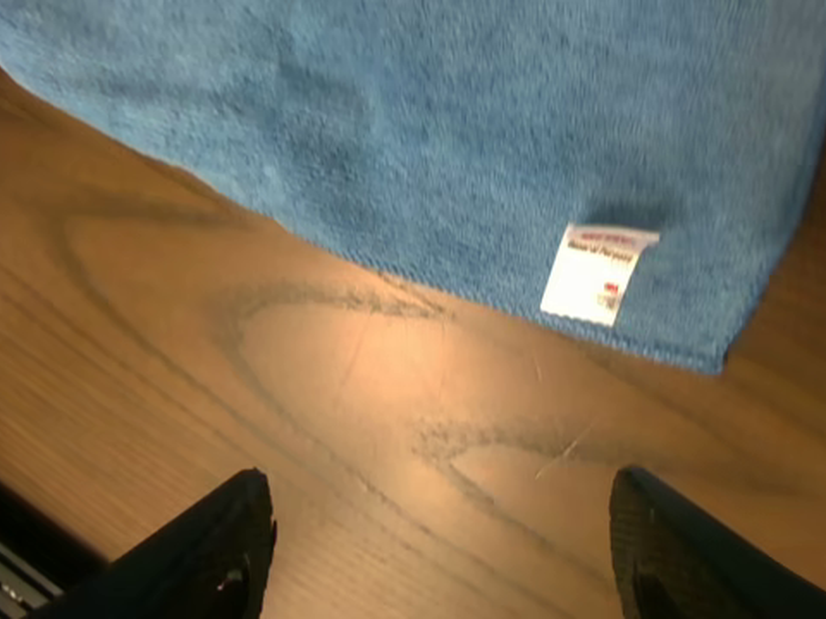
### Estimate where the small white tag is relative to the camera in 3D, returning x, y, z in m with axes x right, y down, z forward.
[0.047, -0.016, 0.155]

